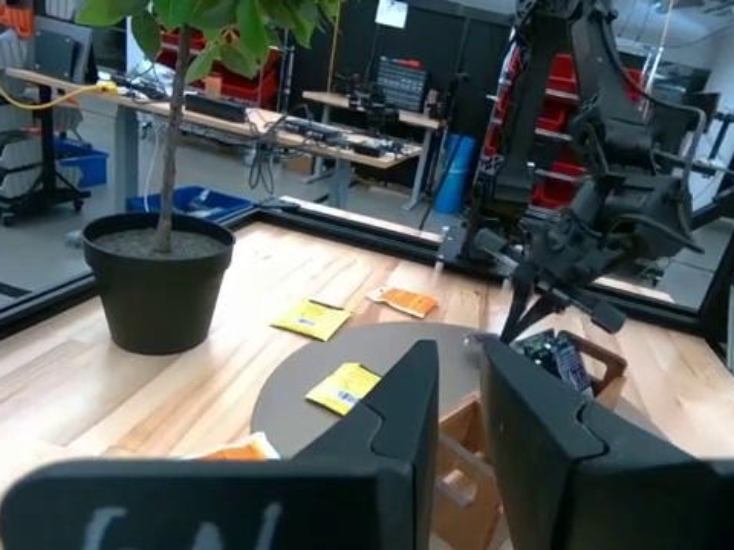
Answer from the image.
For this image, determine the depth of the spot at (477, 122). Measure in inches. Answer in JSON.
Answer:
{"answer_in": 145.5}
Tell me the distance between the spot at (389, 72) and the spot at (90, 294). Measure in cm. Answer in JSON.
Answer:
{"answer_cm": 361.6}
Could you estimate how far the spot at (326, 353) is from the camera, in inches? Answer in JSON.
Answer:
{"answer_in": 19.5}
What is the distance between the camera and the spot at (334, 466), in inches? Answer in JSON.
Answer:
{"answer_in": 1.4}
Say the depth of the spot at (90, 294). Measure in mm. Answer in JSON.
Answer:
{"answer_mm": 516}
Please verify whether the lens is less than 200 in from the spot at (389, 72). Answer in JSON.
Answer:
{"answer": true}
